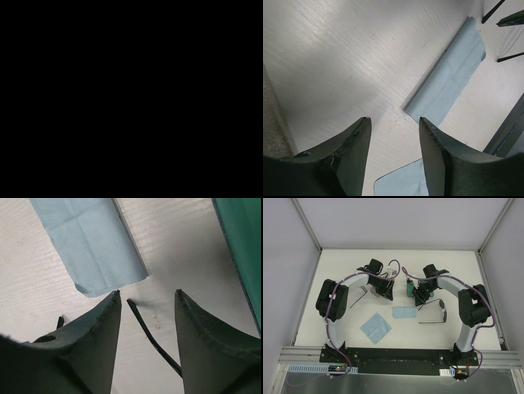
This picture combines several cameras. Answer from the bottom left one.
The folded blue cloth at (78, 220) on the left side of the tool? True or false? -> true
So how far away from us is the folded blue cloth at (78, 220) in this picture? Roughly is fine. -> The depth is 7in.
